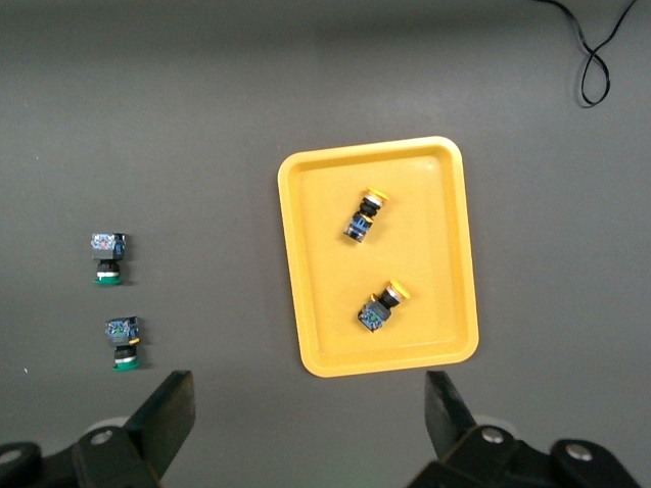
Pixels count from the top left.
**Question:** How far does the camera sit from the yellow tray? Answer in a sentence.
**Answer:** Seen from the camera, the yellow tray lies at a depth of 604 mm.

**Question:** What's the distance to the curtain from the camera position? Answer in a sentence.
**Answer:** I can't spot any curtain.

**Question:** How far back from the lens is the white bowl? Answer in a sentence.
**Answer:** I can't find the white bowl in this picture.

